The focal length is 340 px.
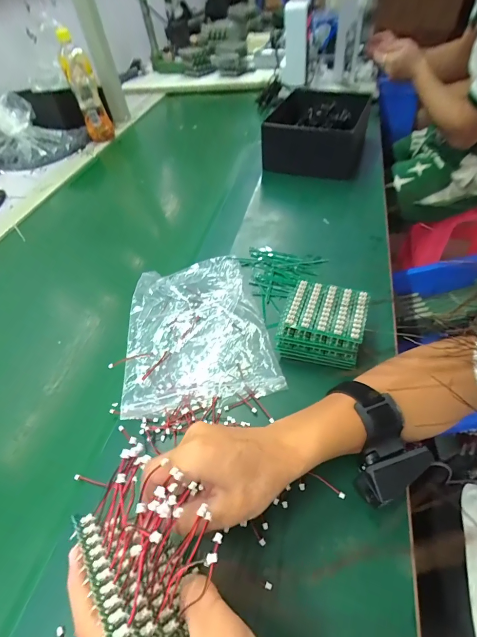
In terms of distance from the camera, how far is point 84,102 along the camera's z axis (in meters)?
0.95

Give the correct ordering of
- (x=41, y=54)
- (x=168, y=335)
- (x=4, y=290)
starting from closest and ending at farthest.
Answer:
(x=168, y=335), (x=4, y=290), (x=41, y=54)

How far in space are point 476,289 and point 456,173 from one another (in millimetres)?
421

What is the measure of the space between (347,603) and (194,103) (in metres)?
1.53

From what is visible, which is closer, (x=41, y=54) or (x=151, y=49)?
(x=41, y=54)

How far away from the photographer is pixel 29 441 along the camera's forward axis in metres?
0.44

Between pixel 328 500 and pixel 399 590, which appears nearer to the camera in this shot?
pixel 399 590

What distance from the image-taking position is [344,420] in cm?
26.5

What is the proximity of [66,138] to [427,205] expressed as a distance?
108.0cm

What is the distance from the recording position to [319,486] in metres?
0.29

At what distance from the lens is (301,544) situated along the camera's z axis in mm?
261

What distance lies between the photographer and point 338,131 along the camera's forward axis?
659 millimetres

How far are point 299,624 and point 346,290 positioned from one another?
32.0cm

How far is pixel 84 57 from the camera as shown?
2.970ft

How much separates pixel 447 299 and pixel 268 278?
613 mm

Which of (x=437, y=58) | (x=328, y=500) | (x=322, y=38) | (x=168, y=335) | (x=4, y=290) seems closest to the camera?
(x=328, y=500)

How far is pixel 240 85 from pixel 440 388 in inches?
50.03

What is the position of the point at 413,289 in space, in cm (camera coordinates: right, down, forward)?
(45.9, -7.1, 86.7)

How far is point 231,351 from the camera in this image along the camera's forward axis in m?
0.41

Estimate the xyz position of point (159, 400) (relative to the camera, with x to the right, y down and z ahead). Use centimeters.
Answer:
(-8.5, 9.1, 36.3)

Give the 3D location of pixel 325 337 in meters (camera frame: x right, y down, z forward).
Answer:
(0.095, 0.023, 0.360)

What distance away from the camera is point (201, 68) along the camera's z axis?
127.7 cm

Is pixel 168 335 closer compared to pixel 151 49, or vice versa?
pixel 168 335
